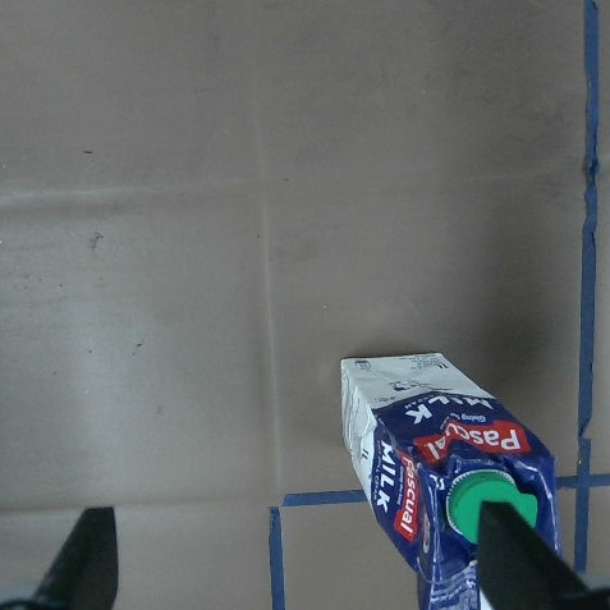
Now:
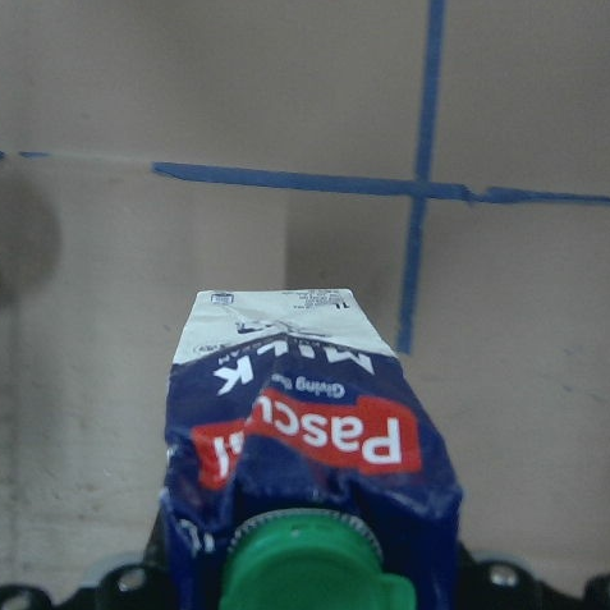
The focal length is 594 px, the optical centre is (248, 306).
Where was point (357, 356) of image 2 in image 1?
moved
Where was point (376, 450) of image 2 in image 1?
moved
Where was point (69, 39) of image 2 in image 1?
out of view
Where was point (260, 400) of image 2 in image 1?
moved
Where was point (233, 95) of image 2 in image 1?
out of view
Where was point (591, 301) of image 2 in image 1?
out of view
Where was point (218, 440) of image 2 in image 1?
moved
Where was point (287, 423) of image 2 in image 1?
moved
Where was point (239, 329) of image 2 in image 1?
moved
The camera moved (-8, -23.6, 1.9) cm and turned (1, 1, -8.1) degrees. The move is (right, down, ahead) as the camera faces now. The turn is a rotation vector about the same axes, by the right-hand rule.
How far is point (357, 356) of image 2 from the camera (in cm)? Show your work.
In image 1: it moved, so can't triangulate
Estimated depth ≈ 16.6 cm
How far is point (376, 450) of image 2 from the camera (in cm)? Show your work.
In image 1: it moved, so can't triangulate
Estimated depth ≈ 12.5 cm
